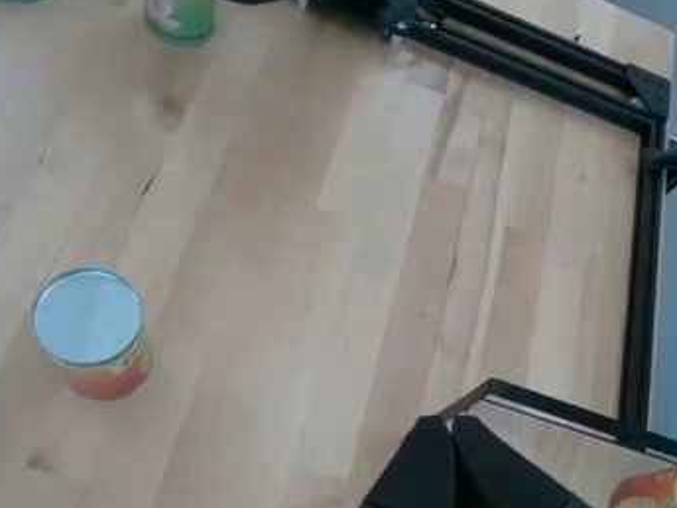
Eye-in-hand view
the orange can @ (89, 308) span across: 0.063 m
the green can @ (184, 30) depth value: 0.610 m
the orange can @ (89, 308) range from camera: 0.421 m
